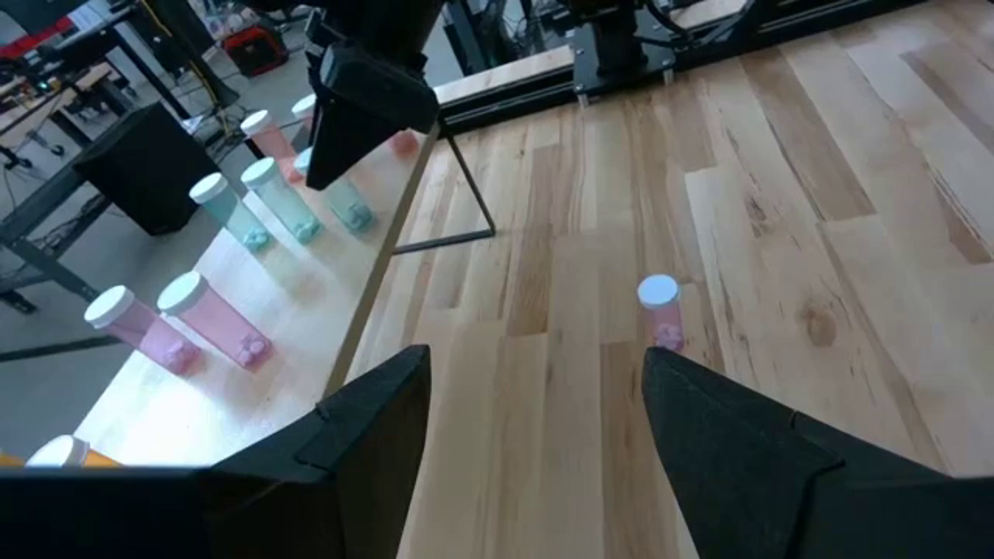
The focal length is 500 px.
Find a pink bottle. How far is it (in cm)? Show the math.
Location: (191, 302)
Endpoints: (170, 284), (267, 357)
Apparent span = √((267 - 170)² + (357 - 284)²) = 121 px
Real span ≈ 6.8 cm
Depth = focal length × real span / apparent span = 500 × 6.8 / 121 = 28.1 cm
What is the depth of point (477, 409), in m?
0.409
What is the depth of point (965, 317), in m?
0.319
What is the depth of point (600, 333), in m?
0.414
